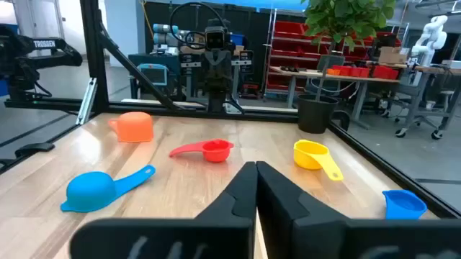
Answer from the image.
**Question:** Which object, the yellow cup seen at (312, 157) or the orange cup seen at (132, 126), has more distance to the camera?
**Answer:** the orange cup

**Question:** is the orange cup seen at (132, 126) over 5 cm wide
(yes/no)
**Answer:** yes

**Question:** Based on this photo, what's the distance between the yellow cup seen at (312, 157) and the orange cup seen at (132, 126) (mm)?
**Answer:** around 386 mm

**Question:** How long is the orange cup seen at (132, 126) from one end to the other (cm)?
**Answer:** around 9.7 cm

